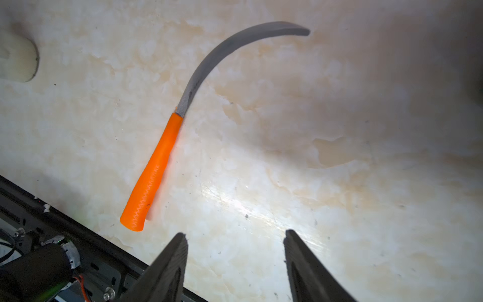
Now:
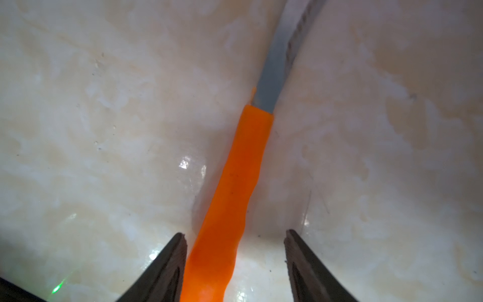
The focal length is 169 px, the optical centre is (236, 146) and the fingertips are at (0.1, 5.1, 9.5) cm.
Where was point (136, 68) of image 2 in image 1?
[131, 104]
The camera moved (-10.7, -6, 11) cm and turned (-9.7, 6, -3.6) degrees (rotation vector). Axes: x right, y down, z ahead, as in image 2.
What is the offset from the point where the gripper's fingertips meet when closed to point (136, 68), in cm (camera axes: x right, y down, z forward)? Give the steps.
Match in image 1: (131, 104)
Lens distortion: small
Without the rotation = (131, 104) rotated by (9.7, -6, 3.6) degrees = (101, 59)
Shift in x = 101 − 136 = -35 px
Pixels from centre = 101 − 236 = -135 px
Depth = (focal length × move right − pixels from centre × move ahead) / shift = (169 × (-10.7) − (-135) × 11) / (-35) = (-1808.3 − (-1485)) / (-35) = -323.3 / (-35) = 9.2 cm
Right of the camera ≈ -5.4 cm
Down from the camera ≈ -3.9 cm
Offset = (right, down, depth) − fingertips = (-5.4, -3.9, 9.2) − (0.1, 5.1, 9.5) = (-5.5, -9.0, -0.3) cm
Is that point where the fingertips would close? no
